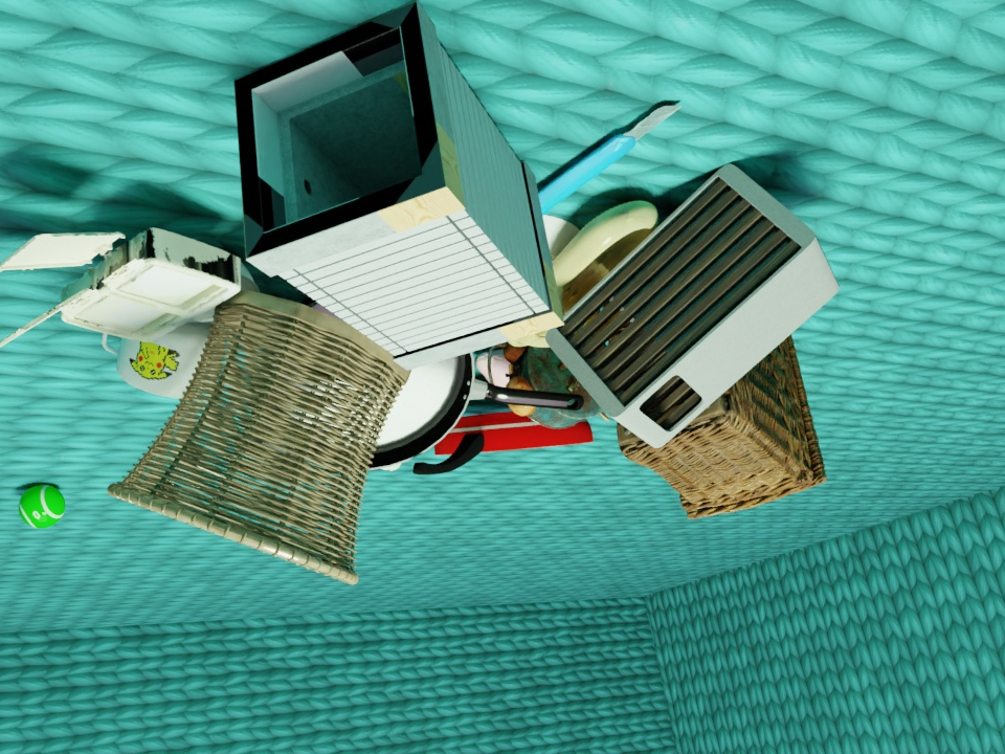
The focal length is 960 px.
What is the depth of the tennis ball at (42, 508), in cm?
143.9
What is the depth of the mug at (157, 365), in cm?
94.2
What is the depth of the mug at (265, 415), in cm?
113.2
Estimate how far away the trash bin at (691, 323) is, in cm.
89.3
